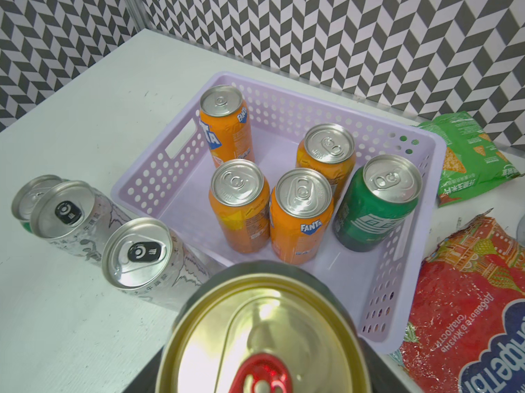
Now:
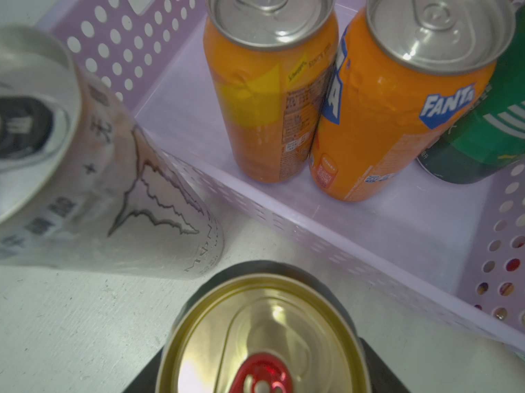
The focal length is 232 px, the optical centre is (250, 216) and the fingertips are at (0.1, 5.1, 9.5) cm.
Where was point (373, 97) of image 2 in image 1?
[282, 223]
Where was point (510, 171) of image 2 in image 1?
[386, 244]
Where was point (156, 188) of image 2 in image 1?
[188, 266]
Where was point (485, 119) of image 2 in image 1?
[351, 222]
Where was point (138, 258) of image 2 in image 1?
[177, 297]
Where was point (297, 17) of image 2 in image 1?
[247, 192]
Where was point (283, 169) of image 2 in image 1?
[253, 246]
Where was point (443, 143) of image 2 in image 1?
[343, 230]
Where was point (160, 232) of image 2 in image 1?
[187, 284]
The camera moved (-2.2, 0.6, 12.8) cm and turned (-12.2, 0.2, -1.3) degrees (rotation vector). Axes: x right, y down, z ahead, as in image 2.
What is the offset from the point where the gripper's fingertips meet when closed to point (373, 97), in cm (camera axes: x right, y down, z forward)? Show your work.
Match in image 1: (282, 223)
Lens distortion: small
With the camera's turn undone = (282, 223) rotated by (12.2, -0.2, 1.3) degrees = (282, 174)
Parallax in x = 282 - 373 = -91 px
Pixels from centre = 282 - 250 = 32 px
Depth = (focal length × move right - pixels from centre × move ahead) / parallax = (232 × (-2.2) - 32 × 12.8) / (-91) = (-510.4 - 409.6) / (-91) = -920 / (-91) = 10.1 cm
Right of the camera ≈ 5.3 cm
Down from the camera ≈ -4.8 cm
From the fingertips = (right, down, depth) - fingertips = (5.3, -4.8, 10.1) - (0.1, 5.1, 9.5) = (5.2, -9.9, 0.6) cm
Between the fingers? no
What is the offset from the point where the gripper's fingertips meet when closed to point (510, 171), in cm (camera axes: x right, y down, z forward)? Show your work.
Match in image 1: (386, 244)
Lens distortion: small
With the camera's turn undone = (386, 244) rotated by (12.2, -0.2, 1.3) degrees = (384, 197)
Parallax in x = 384 - 510 = -126 px
Pixels from centre = 384 - 250 = 134 px
Depth = (focal length × move right - pixels from centre × move ahead) / parallax = (232 × (-2.2) - 134 × 12.8) / (-126) = (-510.4 - 1715.2) / (-126) = -2225.6 / (-126) = 17.7 cm
Right of the camera = (x - centre x) × depth / focal length = (510 - 250) × 17.7 / 232 = 19.8 cm
Down from the camera = (y - centre y) × depth / focal length = (171 - 216) × 17.7 / 232 = -3.4 cm
From the fingertips = (right, down, depth) - fingertips = (19.8, -3.4, 17.7) - (0.1, 5.1, 9.5) = (19.7, -8.5, 8.2) cm
Between the fingers? no
